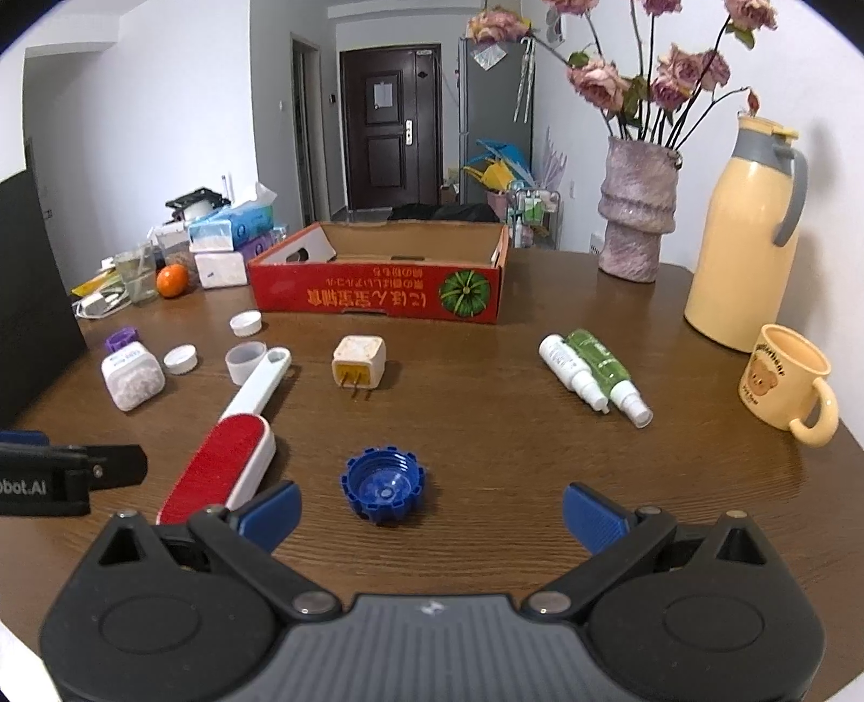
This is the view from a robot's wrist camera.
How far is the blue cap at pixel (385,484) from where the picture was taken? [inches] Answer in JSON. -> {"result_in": 10.8}
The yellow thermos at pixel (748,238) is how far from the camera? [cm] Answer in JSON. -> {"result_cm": 35.7}
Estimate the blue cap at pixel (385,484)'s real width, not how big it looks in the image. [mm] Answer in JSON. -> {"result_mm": 55}
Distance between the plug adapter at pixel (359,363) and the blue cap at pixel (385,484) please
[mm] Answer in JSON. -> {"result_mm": 124}
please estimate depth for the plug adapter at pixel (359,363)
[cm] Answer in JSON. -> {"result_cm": 35.5}
